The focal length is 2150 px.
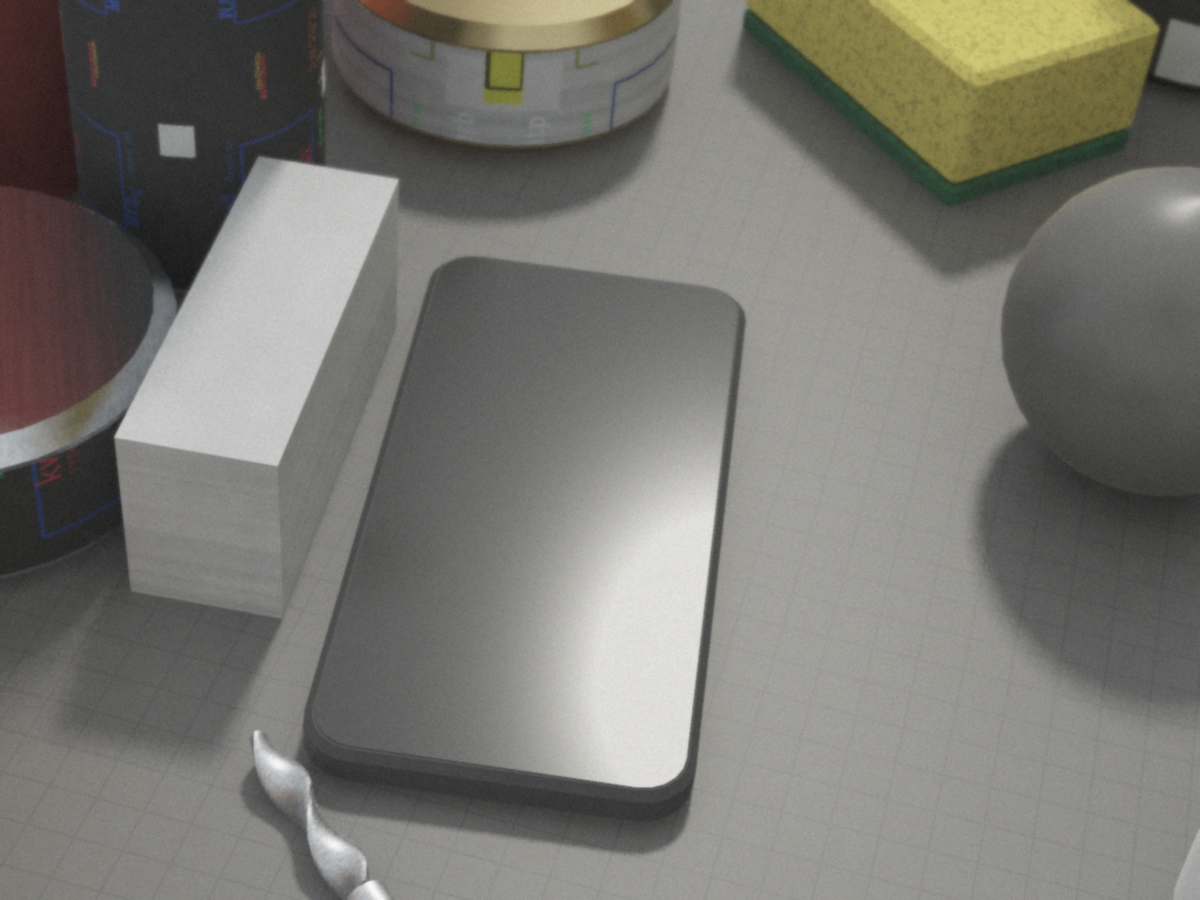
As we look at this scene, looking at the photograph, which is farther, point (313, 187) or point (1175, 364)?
point (313, 187)

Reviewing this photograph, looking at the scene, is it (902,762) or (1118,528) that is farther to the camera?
(1118,528)

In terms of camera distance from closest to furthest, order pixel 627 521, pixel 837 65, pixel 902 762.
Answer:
1. pixel 902 762
2. pixel 627 521
3. pixel 837 65

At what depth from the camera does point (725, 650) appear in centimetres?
39.9

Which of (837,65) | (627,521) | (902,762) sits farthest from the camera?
(837,65)

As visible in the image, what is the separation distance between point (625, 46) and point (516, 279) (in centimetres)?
7.2

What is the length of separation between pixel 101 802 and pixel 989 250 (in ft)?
0.799

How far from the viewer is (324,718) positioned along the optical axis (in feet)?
1.213

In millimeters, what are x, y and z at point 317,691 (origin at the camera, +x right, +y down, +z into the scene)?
(-49, 42, 374)

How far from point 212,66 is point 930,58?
0.169m

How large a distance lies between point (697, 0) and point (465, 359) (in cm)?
17.0

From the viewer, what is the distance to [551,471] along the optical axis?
41.9 centimetres

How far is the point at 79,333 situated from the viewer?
0.398 metres

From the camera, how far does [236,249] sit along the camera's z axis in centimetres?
41.4

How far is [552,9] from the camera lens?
493mm

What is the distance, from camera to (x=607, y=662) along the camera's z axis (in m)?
0.384

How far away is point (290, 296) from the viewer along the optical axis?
1.327ft

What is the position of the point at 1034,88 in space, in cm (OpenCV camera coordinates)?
(10.0, -8.3, 49.5)

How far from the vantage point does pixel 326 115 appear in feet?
1.695

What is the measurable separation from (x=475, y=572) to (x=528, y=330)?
0.071 metres

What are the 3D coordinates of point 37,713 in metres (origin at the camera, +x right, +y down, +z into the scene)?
(-0.099, 0.046, 0.376)

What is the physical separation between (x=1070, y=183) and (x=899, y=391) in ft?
0.311
